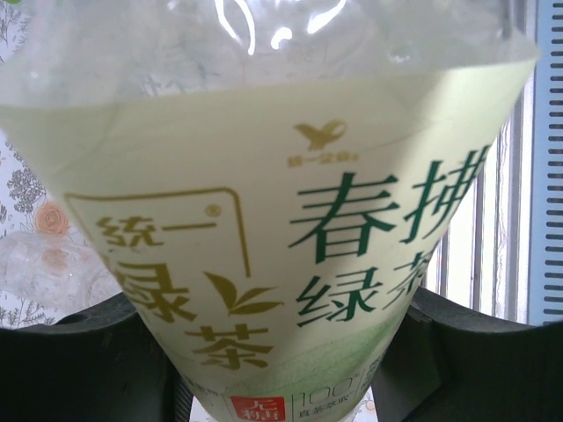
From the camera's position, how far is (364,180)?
0.152 feet

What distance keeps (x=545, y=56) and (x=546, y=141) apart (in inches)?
3.08

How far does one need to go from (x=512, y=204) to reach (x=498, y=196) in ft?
0.046

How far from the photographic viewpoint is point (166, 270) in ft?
0.178

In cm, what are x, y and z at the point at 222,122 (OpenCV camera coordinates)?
(-0.7, -1.1, 4.2)

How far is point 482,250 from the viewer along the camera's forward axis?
314 mm

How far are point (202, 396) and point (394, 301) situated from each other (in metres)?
0.056

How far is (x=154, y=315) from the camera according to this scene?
0.212ft

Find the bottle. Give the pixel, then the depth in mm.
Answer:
(264, 220), 49 mm

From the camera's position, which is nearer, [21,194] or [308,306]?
[308,306]

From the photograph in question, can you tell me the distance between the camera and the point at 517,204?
0.311 meters

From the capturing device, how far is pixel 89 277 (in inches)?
14.07

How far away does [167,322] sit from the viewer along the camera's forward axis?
65 millimetres

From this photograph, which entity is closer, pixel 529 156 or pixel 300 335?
pixel 300 335

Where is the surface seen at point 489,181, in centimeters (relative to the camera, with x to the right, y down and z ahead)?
(19.5, -2.8, 31.5)

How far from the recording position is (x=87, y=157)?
0.043m

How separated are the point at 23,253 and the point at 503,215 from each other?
0.486 m
